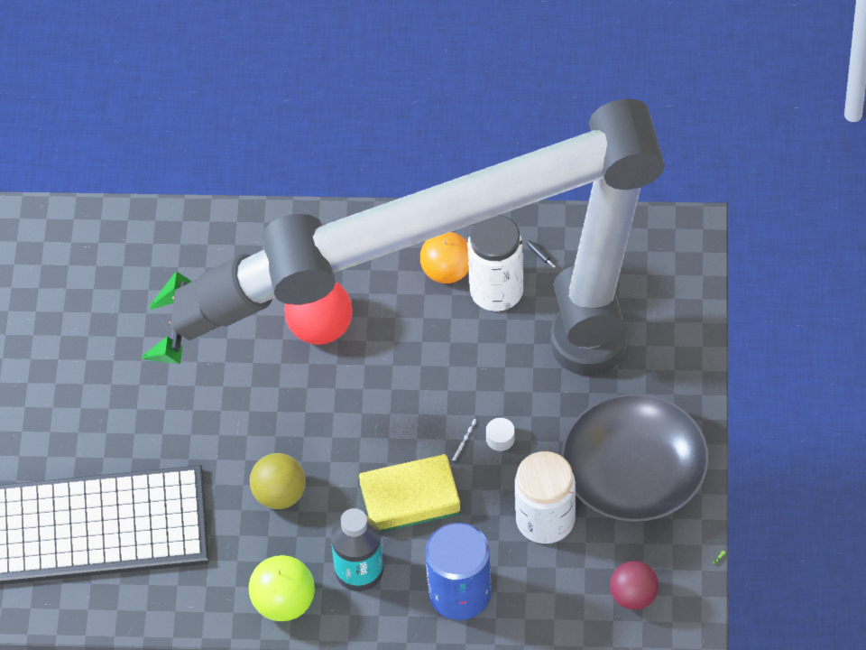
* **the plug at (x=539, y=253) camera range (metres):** 4.55
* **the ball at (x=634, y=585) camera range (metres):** 4.25
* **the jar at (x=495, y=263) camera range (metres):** 4.42
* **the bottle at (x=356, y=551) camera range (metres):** 4.24
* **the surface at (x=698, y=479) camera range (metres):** 4.35
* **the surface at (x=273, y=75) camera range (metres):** 5.82
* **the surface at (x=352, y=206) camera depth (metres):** 4.61
